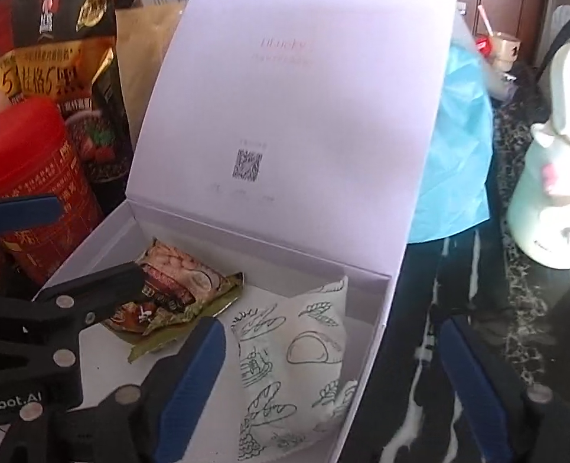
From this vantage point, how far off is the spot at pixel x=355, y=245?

Looks like 215 millimetres.

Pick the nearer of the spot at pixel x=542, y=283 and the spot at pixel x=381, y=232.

The spot at pixel x=381, y=232 is the nearer one.

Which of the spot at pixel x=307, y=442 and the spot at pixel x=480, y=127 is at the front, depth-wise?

The spot at pixel x=307, y=442 is the nearer one.

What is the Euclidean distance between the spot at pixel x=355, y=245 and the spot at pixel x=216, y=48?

Just about 182 millimetres.

